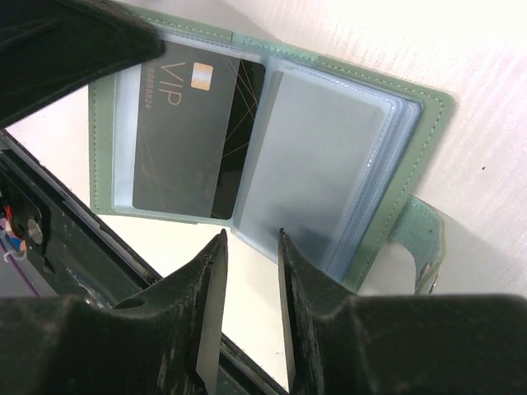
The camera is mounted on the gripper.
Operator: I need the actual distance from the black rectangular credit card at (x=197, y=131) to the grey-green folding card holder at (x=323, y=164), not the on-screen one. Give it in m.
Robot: Approximately 0.062 metres.
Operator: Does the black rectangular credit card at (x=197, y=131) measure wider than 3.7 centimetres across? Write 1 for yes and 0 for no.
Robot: 1
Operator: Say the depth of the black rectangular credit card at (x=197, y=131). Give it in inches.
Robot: Approximately 6.1 inches.
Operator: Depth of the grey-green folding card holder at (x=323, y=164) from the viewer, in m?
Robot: Approximately 0.141 metres.
